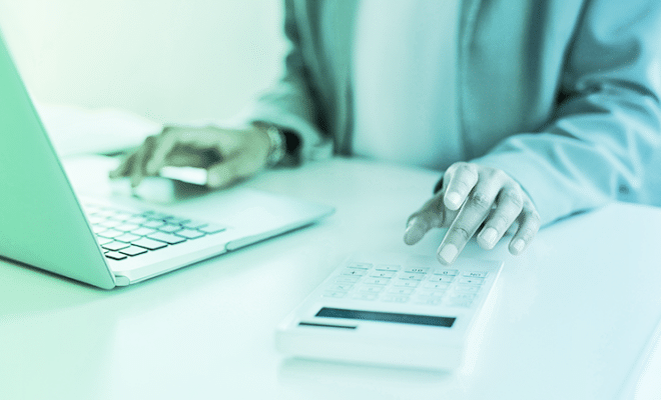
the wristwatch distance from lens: 39 inches
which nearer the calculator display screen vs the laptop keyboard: the calculator display screen
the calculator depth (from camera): 20 inches
